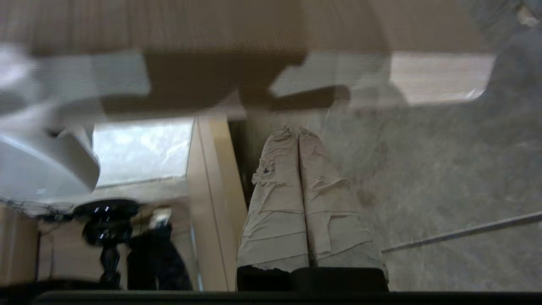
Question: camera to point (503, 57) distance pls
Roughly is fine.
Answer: 8 inches

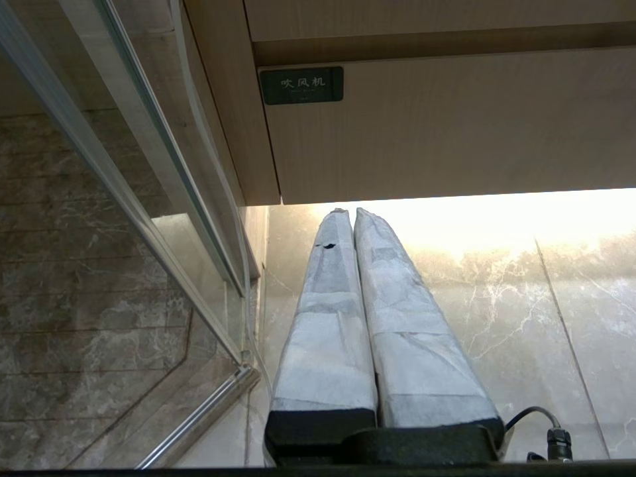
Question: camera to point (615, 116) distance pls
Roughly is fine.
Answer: 21 inches

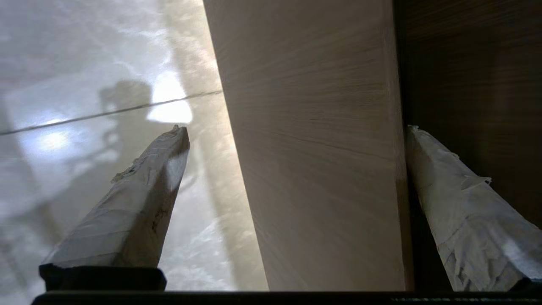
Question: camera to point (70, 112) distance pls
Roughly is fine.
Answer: 17 inches

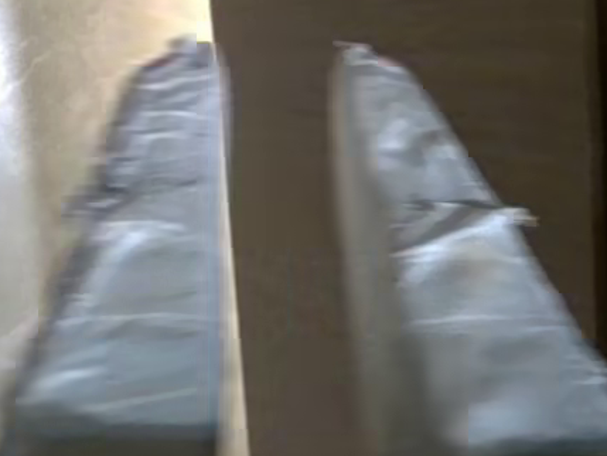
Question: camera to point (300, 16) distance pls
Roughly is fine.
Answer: 15 inches

